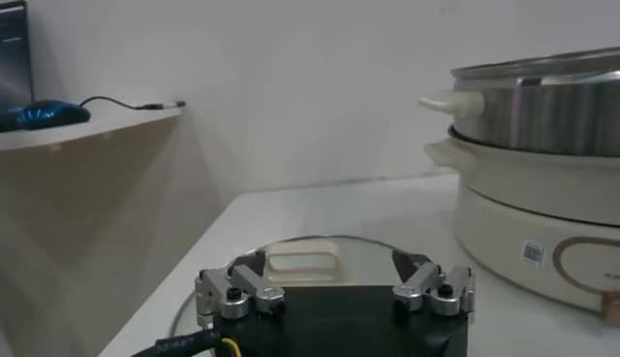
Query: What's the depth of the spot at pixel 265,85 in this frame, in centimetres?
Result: 65.8 centimetres, roughly.
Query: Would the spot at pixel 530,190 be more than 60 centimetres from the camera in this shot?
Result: nope
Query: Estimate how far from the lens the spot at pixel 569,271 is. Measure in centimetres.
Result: The camera is 27.3 centimetres from the spot at pixel 569,271.
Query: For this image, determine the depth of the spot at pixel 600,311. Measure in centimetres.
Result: The depth is 27.7 centimetres.
